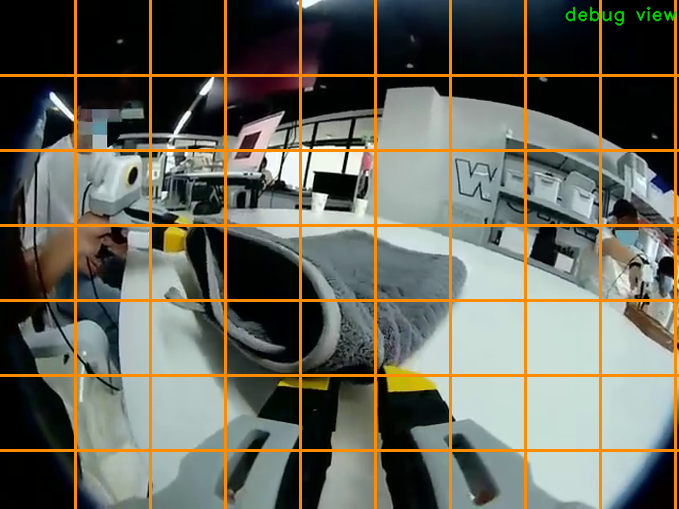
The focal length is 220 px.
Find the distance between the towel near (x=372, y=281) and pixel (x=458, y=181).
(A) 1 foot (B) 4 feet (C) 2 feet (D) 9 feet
(D) 9 feet
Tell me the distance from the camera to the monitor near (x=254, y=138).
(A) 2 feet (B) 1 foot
(A) 2 feet
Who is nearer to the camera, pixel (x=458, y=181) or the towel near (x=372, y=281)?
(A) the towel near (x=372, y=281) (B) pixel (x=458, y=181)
(A) the towel near (x=372, y=281)
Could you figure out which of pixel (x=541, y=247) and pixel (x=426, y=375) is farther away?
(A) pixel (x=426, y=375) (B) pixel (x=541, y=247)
(B) pixel (x=541, y=247)
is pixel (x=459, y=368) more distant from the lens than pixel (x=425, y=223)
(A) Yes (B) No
(B) No
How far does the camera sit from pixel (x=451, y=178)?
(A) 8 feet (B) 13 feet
(A) 8 feet
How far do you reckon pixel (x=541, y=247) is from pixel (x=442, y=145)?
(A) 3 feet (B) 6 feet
(B) 6 feet
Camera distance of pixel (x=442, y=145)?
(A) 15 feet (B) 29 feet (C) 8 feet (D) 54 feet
(C) 8 feet
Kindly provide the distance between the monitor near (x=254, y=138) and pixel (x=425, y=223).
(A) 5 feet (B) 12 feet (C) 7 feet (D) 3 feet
(C) 7 feet
